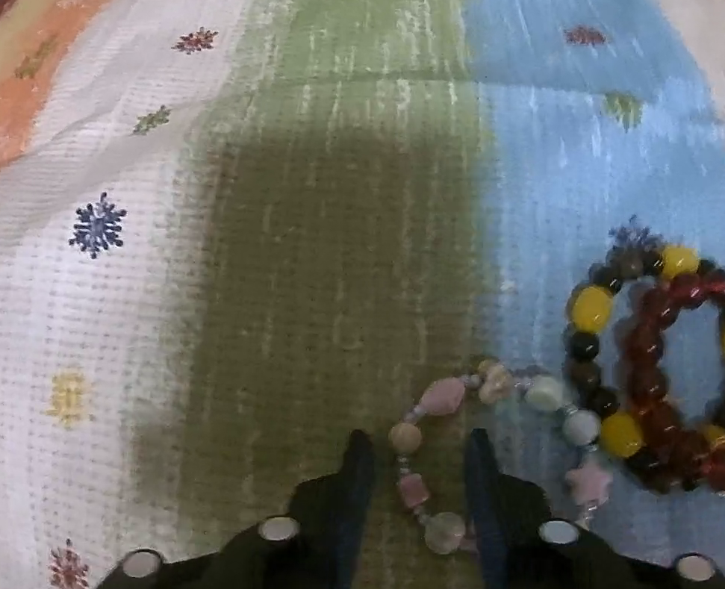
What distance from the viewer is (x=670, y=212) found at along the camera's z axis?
5.35 inches

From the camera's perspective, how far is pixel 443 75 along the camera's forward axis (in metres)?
0.164

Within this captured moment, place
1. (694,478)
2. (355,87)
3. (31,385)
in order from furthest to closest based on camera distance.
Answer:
(355,87) → (31,385) → (694,478)

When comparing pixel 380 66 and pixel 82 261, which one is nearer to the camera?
pixel 82 261

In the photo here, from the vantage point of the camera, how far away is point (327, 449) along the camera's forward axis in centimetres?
11.7

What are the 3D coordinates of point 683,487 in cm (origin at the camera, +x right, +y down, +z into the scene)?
(9.5, 5.7, 10.3)

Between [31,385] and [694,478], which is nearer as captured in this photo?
[694,478]

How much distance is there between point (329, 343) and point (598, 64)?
16.3 cm

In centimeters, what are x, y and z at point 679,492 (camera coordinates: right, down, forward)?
(9.5, 5.9, 10.4)

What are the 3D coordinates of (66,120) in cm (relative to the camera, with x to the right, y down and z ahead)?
(-14.4, -8.5, 17.6)

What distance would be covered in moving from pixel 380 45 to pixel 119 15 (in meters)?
0.168

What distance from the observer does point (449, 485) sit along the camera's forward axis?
11.2 cm

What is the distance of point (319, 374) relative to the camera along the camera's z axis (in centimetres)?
12.5

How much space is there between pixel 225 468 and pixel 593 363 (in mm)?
110

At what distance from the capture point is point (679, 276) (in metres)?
0.124

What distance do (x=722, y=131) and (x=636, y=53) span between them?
5.5cm

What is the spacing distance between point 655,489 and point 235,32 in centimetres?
24.6

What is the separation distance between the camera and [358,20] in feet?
0.593

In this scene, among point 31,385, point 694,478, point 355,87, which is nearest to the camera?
point 694,478

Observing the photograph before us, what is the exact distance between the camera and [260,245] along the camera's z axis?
14.0cm

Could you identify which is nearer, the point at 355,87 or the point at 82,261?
the point at 82,261

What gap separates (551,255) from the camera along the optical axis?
0.439ft

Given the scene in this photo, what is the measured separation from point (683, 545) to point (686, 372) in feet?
0.183
